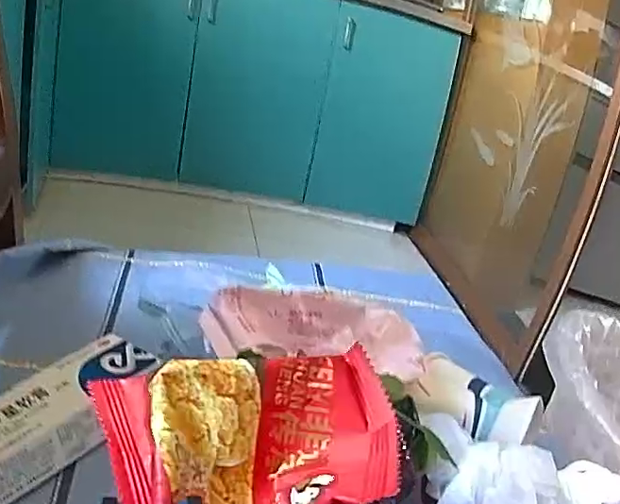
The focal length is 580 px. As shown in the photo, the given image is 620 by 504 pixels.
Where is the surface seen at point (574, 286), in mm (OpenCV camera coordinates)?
(1053, 82, 2122)

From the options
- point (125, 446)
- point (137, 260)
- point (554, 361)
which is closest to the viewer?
point (125, 446)

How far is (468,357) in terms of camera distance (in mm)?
449

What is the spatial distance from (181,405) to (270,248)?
155.2 centimetres

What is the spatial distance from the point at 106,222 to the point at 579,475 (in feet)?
4.89

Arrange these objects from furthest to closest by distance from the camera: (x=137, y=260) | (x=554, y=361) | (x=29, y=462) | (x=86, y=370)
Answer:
(x=137, y=260), (x=554, y=361), (x=86, y=370), (x=29, y=462)

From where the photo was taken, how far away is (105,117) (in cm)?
174.1

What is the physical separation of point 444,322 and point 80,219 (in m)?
1.31

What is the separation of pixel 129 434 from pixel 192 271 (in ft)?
1.17

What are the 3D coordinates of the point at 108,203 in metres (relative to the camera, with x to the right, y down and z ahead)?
(-0.604, -0.160, 1.691)

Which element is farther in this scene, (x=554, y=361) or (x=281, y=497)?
(x=554, y=361)

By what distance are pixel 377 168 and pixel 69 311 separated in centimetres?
168.6

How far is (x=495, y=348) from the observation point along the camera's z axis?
58.67 inches

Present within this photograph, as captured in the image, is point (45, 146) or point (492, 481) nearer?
point (492, 481)

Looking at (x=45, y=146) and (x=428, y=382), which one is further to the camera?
(x=45, y=146)

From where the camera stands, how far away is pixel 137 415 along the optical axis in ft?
0.40

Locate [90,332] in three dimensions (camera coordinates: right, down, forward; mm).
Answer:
(-145, 52, 362)

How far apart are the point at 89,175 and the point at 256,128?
0.57 metres

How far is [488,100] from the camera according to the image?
5.619ft

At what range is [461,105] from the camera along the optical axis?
1880 mm

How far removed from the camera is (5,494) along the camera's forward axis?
214mm

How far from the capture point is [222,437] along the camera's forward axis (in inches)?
4.74

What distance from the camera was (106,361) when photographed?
30.3 centimetres
